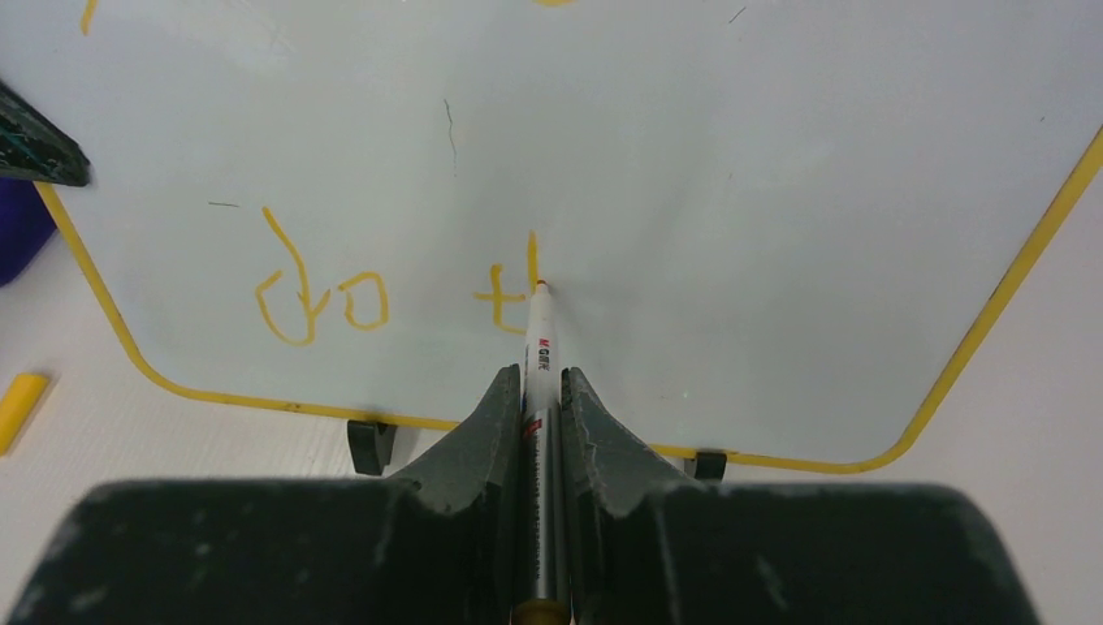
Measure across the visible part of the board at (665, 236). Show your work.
Real size ≈ 36.6 cm
Opposite edges: (66, 236), (1050, 236)
Size in pixels = 1050 - 66 = 984 px
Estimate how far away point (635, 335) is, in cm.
22.5
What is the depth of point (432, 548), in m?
0.05
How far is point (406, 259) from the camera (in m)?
0.22
